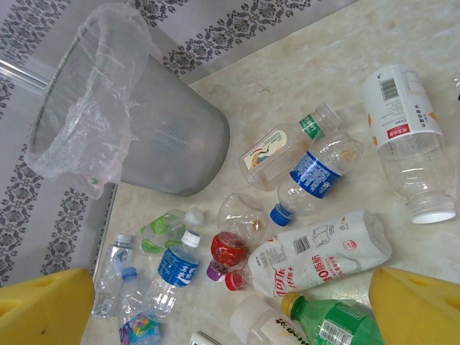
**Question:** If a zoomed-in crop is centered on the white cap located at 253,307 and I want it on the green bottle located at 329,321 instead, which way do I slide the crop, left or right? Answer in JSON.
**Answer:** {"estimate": "right"}

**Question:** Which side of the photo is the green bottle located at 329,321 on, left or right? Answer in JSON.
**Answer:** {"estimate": "right"}

